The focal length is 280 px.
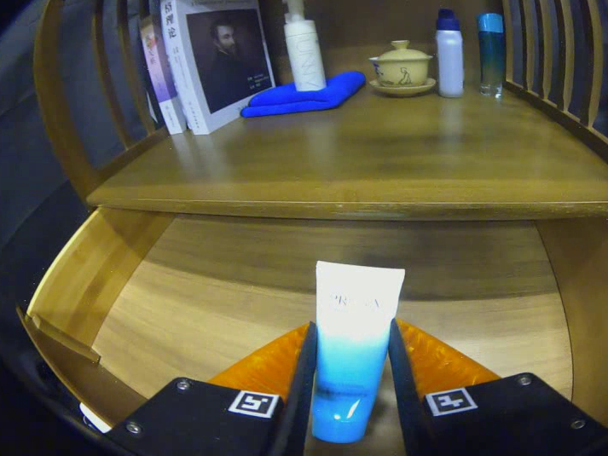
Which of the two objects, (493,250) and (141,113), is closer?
(493,250)

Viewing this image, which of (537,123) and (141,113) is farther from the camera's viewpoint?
(141,113)

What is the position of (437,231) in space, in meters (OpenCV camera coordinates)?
(0.139, 0.006, 0.269)

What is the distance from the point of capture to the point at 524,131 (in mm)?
177

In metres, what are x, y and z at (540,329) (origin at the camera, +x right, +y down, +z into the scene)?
(0.184, 0.102, 0.151)

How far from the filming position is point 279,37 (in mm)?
371

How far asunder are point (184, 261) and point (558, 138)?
1.409 feet

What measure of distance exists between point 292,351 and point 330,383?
1.40 inches

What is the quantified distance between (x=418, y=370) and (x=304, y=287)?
0.18 metres

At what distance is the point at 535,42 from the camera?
169 mm

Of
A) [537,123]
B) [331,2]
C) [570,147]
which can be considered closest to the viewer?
[570,147]

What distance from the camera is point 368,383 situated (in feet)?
0.41

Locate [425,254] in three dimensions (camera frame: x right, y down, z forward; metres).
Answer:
(0.117, 0.031, 0.252)

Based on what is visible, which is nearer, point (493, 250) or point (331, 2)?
point (493, 250)

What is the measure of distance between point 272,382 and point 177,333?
0.637 ft

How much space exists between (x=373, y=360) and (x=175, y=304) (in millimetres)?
226

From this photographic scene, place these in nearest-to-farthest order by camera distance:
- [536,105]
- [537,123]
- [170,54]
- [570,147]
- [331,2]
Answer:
1. [570,147]
2. [537,123]
3. [536,105]
4. [170,54]
5. [331,2]

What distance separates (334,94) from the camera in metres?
0.31

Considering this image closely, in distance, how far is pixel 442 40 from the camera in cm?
22.7

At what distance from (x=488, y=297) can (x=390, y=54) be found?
33.3 centimetres

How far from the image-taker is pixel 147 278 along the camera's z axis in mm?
311

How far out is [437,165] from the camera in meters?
0.16

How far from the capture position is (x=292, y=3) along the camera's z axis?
0.848ft
